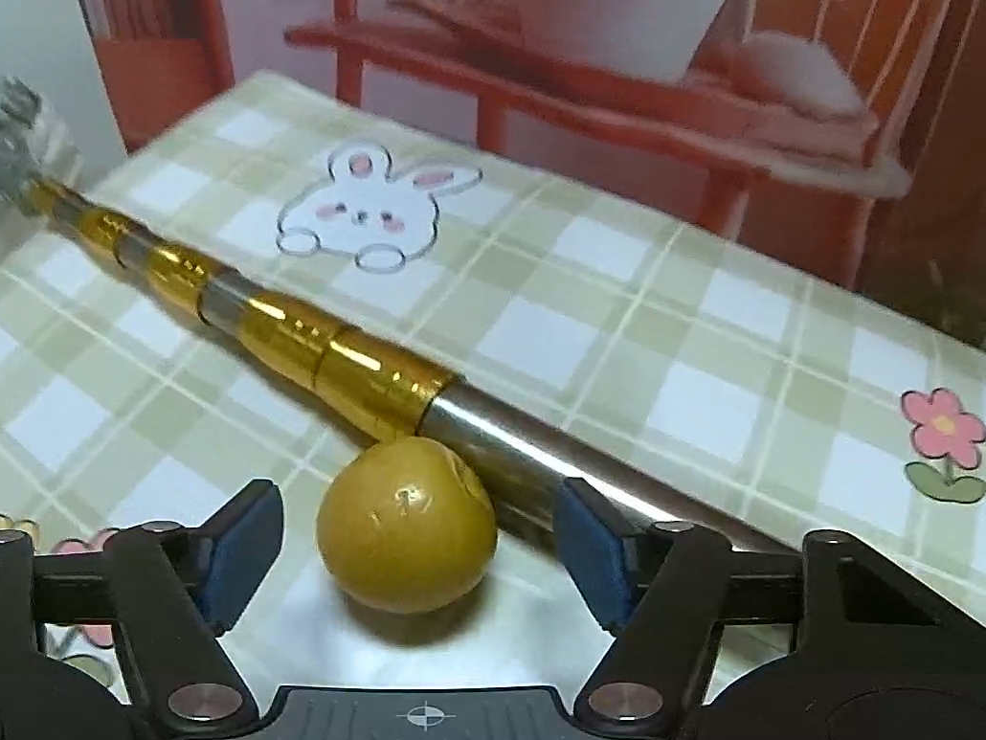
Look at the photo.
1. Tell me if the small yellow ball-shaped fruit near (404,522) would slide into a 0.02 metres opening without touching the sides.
No.
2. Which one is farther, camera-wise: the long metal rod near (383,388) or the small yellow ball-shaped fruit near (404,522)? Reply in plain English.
It would be the long metal rod.
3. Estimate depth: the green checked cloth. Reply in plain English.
Close to 0.244 metres.
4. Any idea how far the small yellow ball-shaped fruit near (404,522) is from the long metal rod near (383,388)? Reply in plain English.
Estimated: 0.057 metres.
